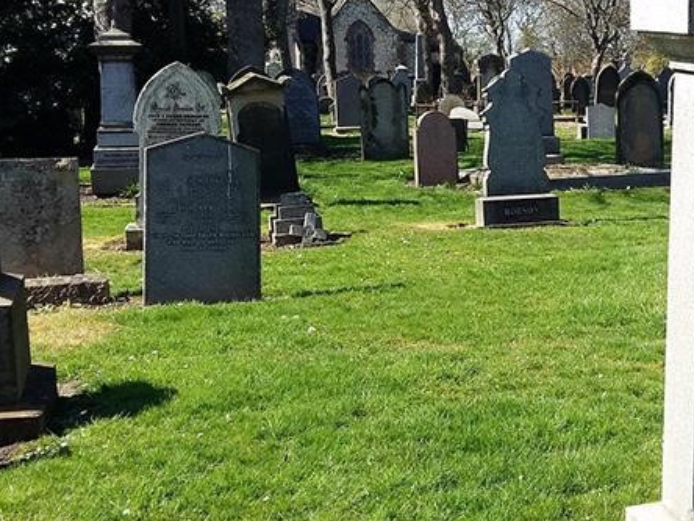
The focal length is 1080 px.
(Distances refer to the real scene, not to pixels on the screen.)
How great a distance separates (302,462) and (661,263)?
19.1 feet

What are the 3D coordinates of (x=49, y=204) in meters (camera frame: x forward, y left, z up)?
(9.78, 2.57, 0.50)

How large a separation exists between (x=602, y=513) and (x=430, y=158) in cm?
1306

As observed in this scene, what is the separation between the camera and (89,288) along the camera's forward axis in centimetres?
956

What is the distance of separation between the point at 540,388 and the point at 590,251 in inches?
206

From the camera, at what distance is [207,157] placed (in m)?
9.00

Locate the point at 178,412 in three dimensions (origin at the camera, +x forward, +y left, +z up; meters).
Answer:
(6.18, 0.92, -0.83)

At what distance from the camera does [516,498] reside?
475 centimetres

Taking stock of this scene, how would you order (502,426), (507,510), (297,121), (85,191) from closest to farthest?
(507,510), (502,426), (85,191), (297,121)

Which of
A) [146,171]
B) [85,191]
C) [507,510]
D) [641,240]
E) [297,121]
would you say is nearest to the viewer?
[507,510]

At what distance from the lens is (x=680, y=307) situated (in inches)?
133

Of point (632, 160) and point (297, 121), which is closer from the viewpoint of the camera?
point (632, 160)

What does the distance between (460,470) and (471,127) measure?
2361 cm

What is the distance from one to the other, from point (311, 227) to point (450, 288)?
3704mm

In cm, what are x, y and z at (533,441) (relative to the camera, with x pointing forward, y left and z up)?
(541, -94, -91)

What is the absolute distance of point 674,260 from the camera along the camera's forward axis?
11.2 ft

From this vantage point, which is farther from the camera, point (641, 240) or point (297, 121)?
point (297, 121)

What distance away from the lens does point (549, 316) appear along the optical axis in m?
8.18

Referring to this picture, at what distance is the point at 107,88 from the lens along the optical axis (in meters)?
18.7

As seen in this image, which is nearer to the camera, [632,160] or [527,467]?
[527,467]

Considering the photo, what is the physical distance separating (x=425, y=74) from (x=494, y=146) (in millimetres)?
25732

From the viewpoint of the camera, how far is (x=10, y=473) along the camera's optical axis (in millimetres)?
5481

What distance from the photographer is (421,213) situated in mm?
14871
